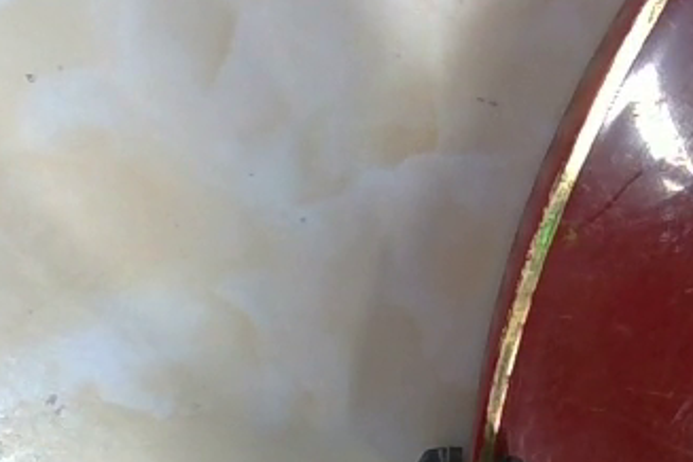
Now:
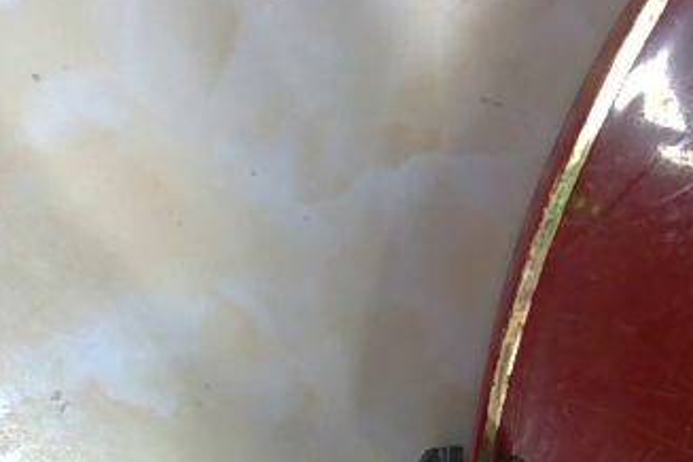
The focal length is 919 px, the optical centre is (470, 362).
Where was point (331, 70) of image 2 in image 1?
[328, 71]
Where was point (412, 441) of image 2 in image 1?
[410, 443]
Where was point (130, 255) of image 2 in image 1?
[126, 257]
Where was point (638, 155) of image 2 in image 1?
[634, 156]
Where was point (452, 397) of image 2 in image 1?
[450, 398]
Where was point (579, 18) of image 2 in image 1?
[575, 17]
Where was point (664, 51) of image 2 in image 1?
[659, 52]
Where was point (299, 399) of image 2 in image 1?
[297, 401]
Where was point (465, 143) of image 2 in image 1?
[461, 143]
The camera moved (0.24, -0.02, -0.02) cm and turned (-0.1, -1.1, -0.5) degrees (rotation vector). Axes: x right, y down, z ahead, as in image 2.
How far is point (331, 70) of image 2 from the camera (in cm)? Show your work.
In image 1: (328, 71)
Lens distortion: small
With the camera's turn undone = (328, 71) rotated by (0.1, 1.1, 0.5) degrees = (348, 69)
Disparity in x = 348 - 331 = 17 px
Pixels from centre = 348 - 470 = -122 px
Depth = (focal length × move right - pixels from centre × move ahead) / disparity = (919 × 0.24 - (-122) × (-0.02)) / 17 = (220.56 - 2.44) / 17 = 218.12 / 17 = 12.8 cm
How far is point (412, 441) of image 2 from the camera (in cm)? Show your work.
In image 1: (410, 443)
Lens distortion: small
With the camera's turn undone = (410, 443) rotated by (0.1, 1.1, 0.5) degrees = (427, 441)
Disparity in x = 427 - 412 = 15 px
Pixels from centre = 427 - 470 = -43 px
Depth = (focal length × move right - pixels from centre × move ahead) / disparity = (919 × 0.24 - (-43) × (-0.02)) / 15 = (220.56 - 0.86) / 15 = 219.7 / 15 = 14.6 cm
